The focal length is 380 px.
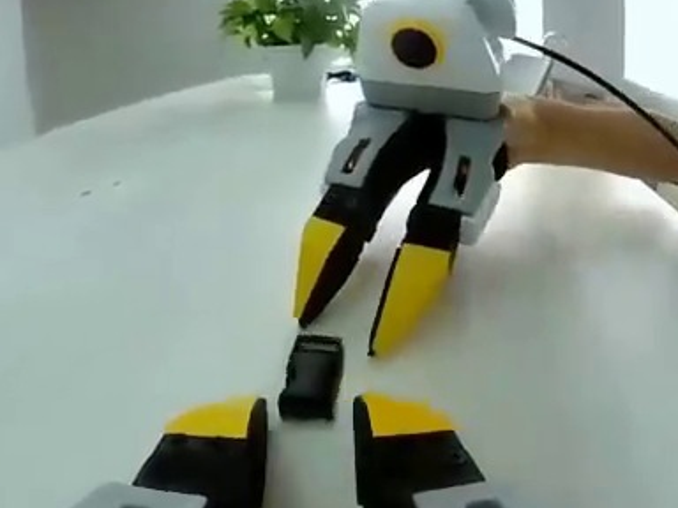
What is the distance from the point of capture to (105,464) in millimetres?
100

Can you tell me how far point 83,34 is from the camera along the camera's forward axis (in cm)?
185.7

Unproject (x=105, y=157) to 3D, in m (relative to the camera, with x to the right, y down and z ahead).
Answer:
(-0.323, -0.130, 0.433)

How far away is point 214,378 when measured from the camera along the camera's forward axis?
144 mm

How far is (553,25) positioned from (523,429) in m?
2.500

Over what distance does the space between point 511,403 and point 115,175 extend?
42.5 cm

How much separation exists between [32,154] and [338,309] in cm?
68.2

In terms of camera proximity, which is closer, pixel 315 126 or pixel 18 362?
pixel 18 362

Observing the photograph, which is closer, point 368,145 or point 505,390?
point 505,390

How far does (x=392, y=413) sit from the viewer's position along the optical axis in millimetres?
99

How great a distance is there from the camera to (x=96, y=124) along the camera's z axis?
701mm

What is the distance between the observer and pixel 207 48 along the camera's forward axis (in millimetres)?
2192

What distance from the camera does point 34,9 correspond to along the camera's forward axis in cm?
160.9

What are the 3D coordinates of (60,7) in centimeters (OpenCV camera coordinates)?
(-199.0, -177.9, 170.1)

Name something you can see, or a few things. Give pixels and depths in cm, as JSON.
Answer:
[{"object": "potted plant", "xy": [292, 20], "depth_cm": 70.6}]

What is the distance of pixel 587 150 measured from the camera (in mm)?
230

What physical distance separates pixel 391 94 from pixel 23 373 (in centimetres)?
23.8
